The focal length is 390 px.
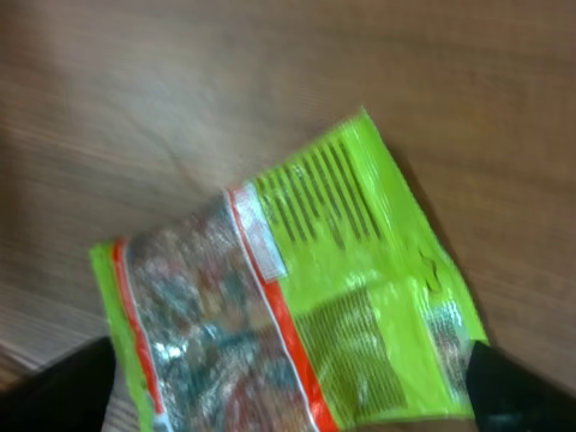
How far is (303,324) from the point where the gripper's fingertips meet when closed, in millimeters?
102

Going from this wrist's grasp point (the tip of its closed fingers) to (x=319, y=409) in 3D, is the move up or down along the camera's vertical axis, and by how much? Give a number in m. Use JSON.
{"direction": "down", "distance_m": 0.060}

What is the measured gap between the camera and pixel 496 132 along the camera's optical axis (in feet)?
0.63

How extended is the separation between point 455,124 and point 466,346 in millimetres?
108

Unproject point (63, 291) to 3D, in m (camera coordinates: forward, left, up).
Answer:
(0.228, 0.132, -0.044)

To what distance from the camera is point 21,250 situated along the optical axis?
0.24 metres

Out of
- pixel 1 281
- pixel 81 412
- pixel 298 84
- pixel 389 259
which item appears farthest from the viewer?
pixel 1 281

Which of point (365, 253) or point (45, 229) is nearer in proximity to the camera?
point (365, 253)

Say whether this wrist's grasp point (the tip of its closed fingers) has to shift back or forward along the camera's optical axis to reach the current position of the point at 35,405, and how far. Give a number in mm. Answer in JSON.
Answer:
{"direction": "back", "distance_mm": 30}

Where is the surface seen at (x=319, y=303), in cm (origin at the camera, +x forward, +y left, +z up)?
(19.3, -1.6, -4.3)

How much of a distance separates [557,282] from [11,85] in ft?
1.11

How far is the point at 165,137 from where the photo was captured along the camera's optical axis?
0.23 m

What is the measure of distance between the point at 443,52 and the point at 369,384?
0.17 m

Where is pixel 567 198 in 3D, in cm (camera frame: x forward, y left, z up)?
(18.2, -13.3, 0.8)

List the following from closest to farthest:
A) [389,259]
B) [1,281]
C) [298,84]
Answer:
[389,259] → [298,84] → [1,281]

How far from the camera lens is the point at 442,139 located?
0.648 ft

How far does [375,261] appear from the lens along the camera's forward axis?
0.19 metres

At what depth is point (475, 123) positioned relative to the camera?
0.20 metres

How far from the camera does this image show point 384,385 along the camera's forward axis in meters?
0.18

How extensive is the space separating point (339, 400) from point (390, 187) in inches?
4.16

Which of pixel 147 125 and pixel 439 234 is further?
pixel 147 125

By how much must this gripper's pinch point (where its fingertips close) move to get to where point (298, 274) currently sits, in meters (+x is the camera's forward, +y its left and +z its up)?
(0.101, -0.005, 0.005)

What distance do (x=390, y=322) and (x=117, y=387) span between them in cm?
15.2

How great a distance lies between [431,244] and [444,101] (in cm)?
7.5

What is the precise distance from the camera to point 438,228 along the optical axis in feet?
0.63

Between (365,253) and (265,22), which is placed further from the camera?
(265,22)

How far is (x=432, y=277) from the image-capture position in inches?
7.15
